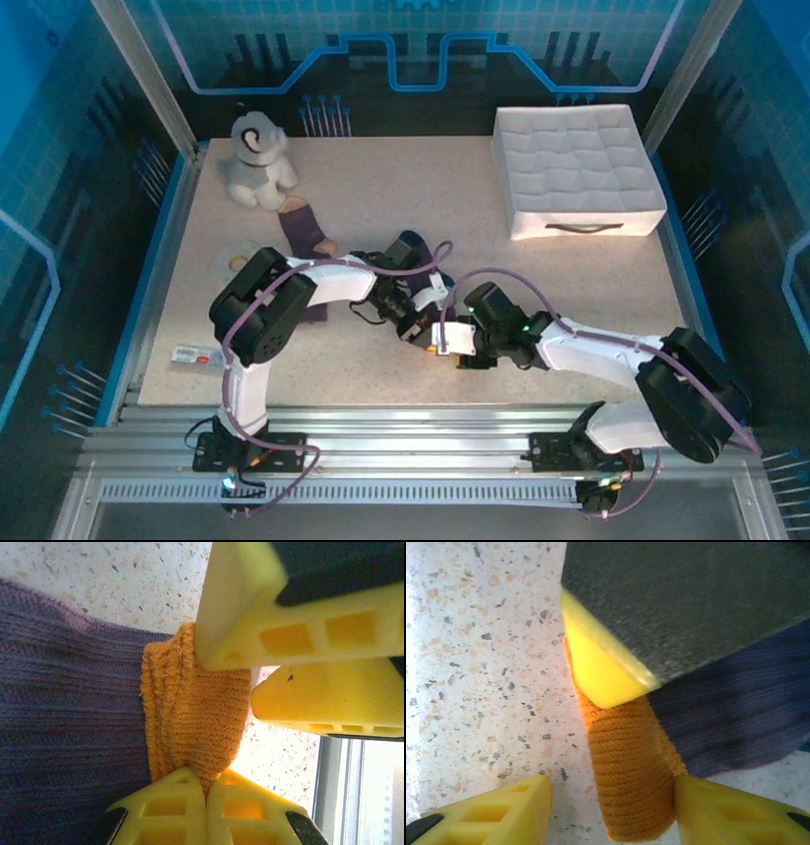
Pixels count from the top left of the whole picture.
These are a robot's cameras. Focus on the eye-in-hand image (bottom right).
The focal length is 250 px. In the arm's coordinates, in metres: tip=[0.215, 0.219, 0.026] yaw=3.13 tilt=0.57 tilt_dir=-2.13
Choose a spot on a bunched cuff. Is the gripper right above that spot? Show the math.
Bunched cuff: pixel (627, 781)
Where the gripper would land: (612, 787)
Gap right in the picture ≈ 0.002 m
Gap up in the picture ≈ 0.005 m
Picture right, in the arm's axes = (cos(yaw), sin(yaw)) = (cos(3.13), sin(3.13)) = (-1.000, 0.012)
Picture up, in the arm's axes = (-sin(yaw), cos(yaw)) = (-0.012, -1.000)
Move = gap right × picture right + gap up × picture up = 0.002 × (-1.000, 0.012) + 0.005 × (-0.012, -1.000) = (-0.002, -0.005) m
Target = tip + move = (0.215, 0.219) + (-0.002, -0.005) = (0.213, 0.214) m
Length of the move = √((-0.002)² + (-0.005)²) = 0.005 m
Lined up (within 0.02 m)? 0.005 < 0.02, so yes
